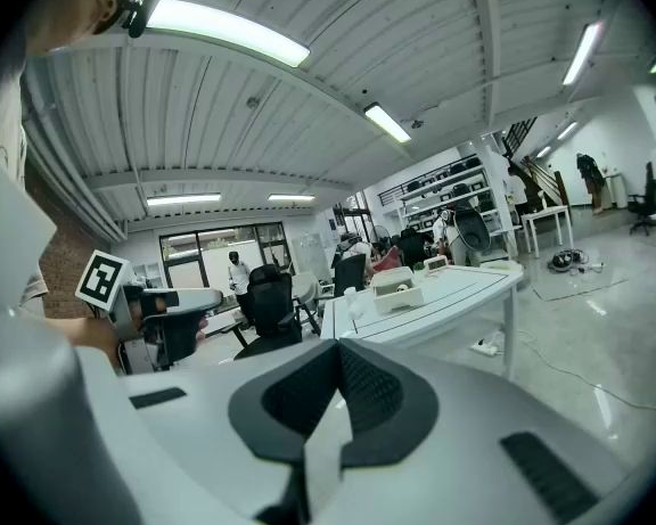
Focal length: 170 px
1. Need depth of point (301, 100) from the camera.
153 cm
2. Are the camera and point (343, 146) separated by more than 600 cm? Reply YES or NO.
NO
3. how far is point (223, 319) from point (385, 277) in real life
451 cm
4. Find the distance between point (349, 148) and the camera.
279 cm
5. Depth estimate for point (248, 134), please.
186 cm
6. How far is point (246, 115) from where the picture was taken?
153 cm
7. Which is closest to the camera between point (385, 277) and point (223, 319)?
Point (385, 277)
